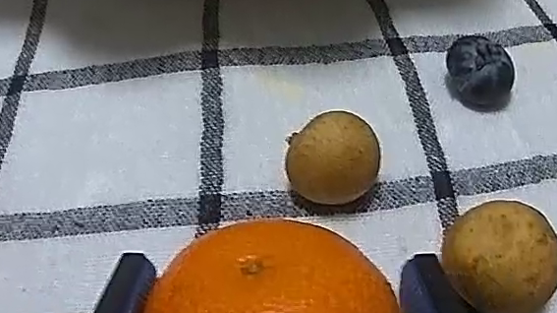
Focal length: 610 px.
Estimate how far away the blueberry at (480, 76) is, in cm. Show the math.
Real size ≈ 2.1 cm
Endpoints: (480, 35), (480, 107)
Apparent size = 107 - 35 = 72 px
Distance = focal length · real size / apparent size = 610 · 2.1 / 72 = 17.8 cm
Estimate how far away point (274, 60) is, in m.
0.185
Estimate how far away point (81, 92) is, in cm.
17.6
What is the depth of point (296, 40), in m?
0.191
